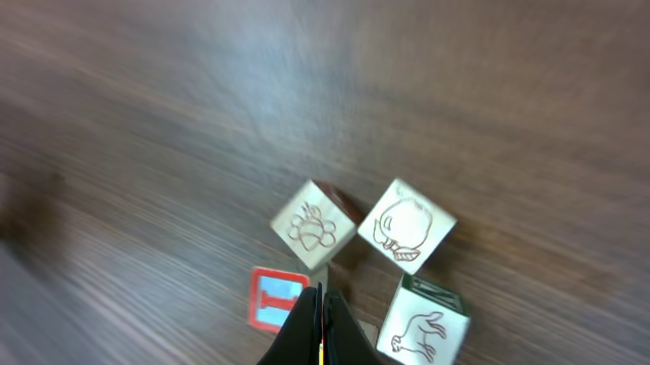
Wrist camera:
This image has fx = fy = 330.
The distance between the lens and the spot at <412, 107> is 0.168 m.
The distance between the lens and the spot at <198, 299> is 0.205 m.
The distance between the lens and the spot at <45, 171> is 0.252 m.
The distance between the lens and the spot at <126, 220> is 0.225 m.
